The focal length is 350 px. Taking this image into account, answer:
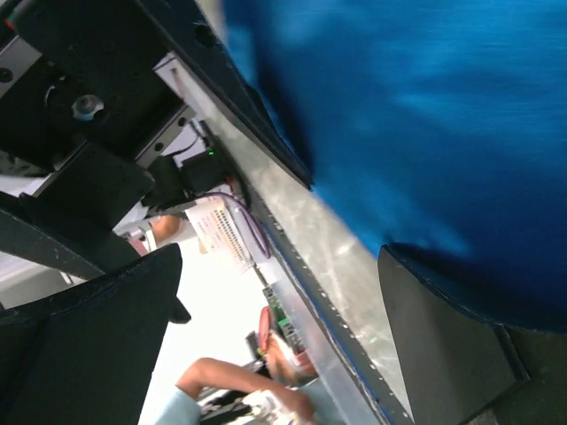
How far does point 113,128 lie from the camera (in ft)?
0.60

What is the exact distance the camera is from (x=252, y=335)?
2690 mm

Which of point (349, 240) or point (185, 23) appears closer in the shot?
point (185, 23)

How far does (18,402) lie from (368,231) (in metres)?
0.14

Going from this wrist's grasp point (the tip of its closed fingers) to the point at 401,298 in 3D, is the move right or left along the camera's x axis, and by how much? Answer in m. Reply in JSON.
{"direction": "right", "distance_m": 0.044}

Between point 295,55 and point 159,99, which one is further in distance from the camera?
point 159,99

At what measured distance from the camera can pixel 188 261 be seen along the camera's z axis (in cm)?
285.4

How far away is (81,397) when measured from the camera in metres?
0.08

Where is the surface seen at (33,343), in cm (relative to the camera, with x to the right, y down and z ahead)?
(-4.9, 2.5, 6.6)

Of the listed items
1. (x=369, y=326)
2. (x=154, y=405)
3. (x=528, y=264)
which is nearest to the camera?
(x=528, y=264)

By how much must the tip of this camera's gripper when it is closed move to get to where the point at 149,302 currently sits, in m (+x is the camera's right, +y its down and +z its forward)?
(-0.042, 0.013, -0.032)

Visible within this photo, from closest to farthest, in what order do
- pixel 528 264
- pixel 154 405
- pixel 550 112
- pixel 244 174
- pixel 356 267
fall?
pixel 550 112 < pixel 528 264 < pixel 356 267 < pixel 244 174 < pixel 154 405

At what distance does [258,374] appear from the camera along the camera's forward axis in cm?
105.2

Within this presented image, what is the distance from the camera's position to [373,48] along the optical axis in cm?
10.5

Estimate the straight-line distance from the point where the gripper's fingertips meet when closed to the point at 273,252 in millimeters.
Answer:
390

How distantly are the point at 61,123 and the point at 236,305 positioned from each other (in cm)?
272.6

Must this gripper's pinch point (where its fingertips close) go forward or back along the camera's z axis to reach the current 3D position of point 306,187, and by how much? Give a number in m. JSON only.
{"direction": "forward", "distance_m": 0.025}

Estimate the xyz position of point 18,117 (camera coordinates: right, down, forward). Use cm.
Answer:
(-11.9, -4.1, 15.1)

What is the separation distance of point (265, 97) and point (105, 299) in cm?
15.3

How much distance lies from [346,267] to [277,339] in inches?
34.02

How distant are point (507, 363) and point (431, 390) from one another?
4.0 cm

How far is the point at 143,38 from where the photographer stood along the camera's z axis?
0.15 m

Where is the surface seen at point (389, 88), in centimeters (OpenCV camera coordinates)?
(3.0, -3.8, 10.7)

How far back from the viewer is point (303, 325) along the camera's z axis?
0.62 metres

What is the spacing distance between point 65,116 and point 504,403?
195 mm

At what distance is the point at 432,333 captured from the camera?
0.09 m

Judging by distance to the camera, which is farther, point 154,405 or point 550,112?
point 154,405
